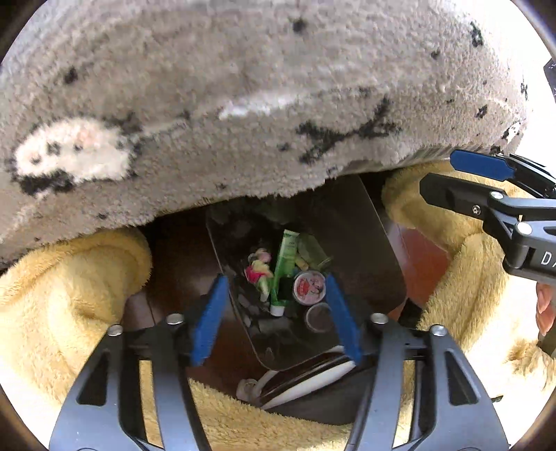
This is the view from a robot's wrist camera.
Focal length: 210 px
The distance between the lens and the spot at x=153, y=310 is 348 mm.
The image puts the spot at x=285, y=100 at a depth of 100 mm.
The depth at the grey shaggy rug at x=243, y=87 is 85 mm.
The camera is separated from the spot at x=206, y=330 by 78 mm.
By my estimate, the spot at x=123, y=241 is 251 mm from the camera.
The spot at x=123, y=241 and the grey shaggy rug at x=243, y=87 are 281 mm apart.
